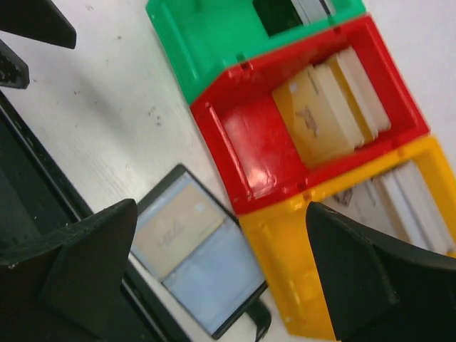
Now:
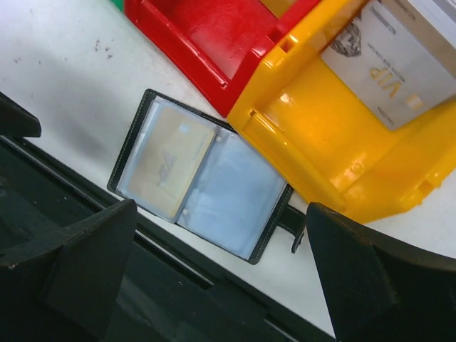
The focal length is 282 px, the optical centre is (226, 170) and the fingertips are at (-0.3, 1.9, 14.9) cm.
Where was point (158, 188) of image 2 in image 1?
[159, 248]
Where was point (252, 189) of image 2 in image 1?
[236, 275]
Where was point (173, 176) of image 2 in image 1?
[175, 243]
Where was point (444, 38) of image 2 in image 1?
[403, 223]
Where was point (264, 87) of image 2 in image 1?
[280, 214]
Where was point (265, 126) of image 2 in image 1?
[268, 238]
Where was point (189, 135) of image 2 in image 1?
[201, 215]
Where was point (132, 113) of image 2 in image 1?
[158, 177]
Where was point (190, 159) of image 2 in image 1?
[195, 234]
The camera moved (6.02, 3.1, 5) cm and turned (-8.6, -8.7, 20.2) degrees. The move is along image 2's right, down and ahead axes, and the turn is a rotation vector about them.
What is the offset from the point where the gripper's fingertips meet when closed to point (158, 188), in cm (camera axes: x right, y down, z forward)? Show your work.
Same point in image 1: (159, 248)
Lens distortion: small
With the camera's turn undone = (159, 248) rotated by (8.6, 8.7, -20.2) degrees = (226, 214)
Disparity in x = 226 - 158 = 68 px
Pixels from centre = 226 - 226 = 0 px
Depth = (focal length * move right - pixels from centre * move ahead) / disparity = (282 * 6.02 - 0 * 5) / 68 = (1697.64 - 0) / 68 = 1697.64 / 68 = 25.0 cm
Right of the camera = (x - centre x) * depth / focal length = (158 - 226) * 25.0 / 282 = -6.0 cm
Down from the camera = (y - centre y) * depth / focal length = (188 - 170) * 25.0 / 282 = 1.6 cm
From the fingertips = (right, down, depth) - fingertips = (-6.0, 1.6, 25.0) - (-0.3, 1.9, 14.9) = (-5.7, -0.3, 10.1) cm
Between the fingers? no
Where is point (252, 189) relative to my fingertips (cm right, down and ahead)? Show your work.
Same point in image 1: (236, 275)
Lens distortion: small
With the camera's turn undone = (236, 275) rotated by (8.6, 8.7, -20.2) degrees = (305, 215)
Disparity in x = 305 - 252 = 53 px
Pixels from centre = 305 - 226 = 79 px
Depth = (focal length * move right - pixels from centre * move ahead) / disparity = (282 * 6.02 - 79 * 5) / 53 = (1697.64 - 395) / 53 = 1302.64 / 53 = 24.6 cm
Right of the camera = (x - centre x) * depth / focal length = (252 - 226) * 24.6 / 282 = 2.3 cm
Down from the camera = (y - centre y) * depth / focal length = (189 - 170) * 24.6 / 282 = 1.7 cm
From the fingertips = (right, down, depth) - fingertips = (2.3, 1.7, 24.6) - (-0.3, 1.9, 14.9) = (2.6, -0.2, 9.7) cm
Between the fingers? no
